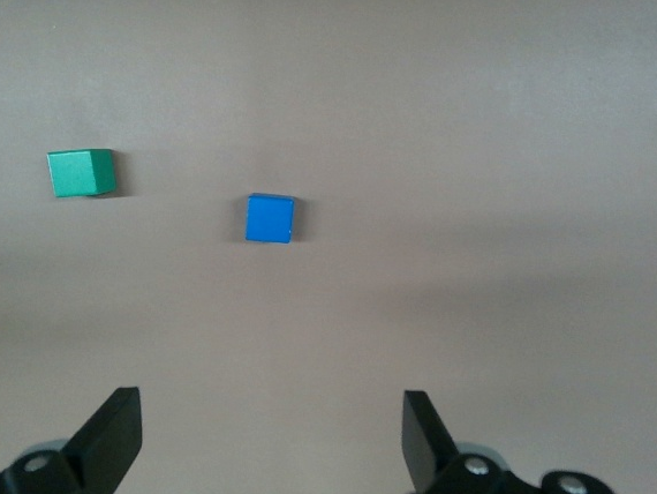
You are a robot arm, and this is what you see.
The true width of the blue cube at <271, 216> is 5.4 cm.
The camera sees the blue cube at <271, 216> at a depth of 49.1 cm.
